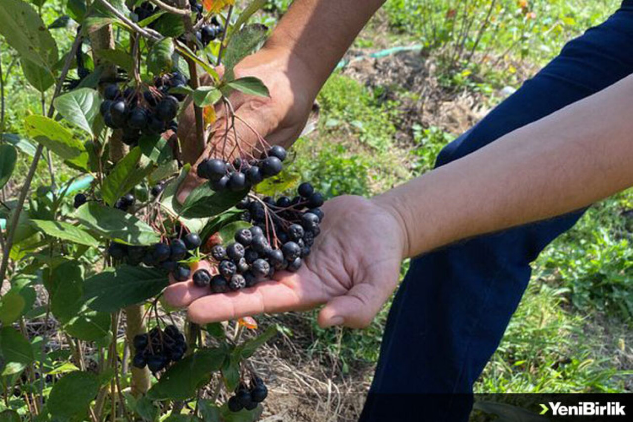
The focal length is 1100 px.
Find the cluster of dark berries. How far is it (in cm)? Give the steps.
Pixel: (266, 241)
Opposite edges: (198, 286), (322, 198)
Size in the image = sqrt((322 - 198)**2 + (286 - 198)**2) = 152 px
Real size ~ 11.0 cm
Distance = focal length * real size / size in the image = 1100 * 11.0 / 152 = 79.6 cm
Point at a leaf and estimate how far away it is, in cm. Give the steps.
Pixel: (115, 224)
Opposite edges: (76, 210), (158, 240)
Size in the image = sqrt((158 - 76)**2 + (240 - 210)**2) = 87 px
Real size ~ 5.7 cm
Distance = focal length * real size / size in the image = 1100 * 5.7 / 87 = 72.1 cm
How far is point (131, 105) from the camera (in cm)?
73.8
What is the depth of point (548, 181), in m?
0.872
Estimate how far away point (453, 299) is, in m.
1.061
